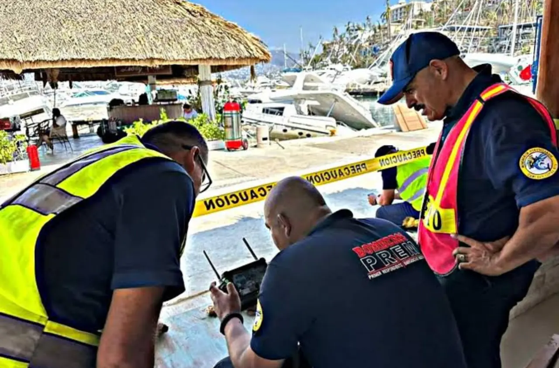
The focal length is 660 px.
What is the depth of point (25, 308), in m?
1.547
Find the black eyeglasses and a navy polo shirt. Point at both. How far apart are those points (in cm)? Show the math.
Black eyeglasses: at (204, 171), depth ≈ 187.3 cm
Navy polo shirt: at (115, 243), depth ≈ 154.4 cm
Difference in the image plane ≈ 24.3 cm
Depth difference = 187.3 - 154.4 = 32.9 cm
Distance = √(difference in the image plane² + depth difference²) = √(24.3² + 32.9²) = 40.9 cm
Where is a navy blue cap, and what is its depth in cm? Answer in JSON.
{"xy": [415, 60], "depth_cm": 194.8}
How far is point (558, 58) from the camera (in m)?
2.662
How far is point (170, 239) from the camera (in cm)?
156.0
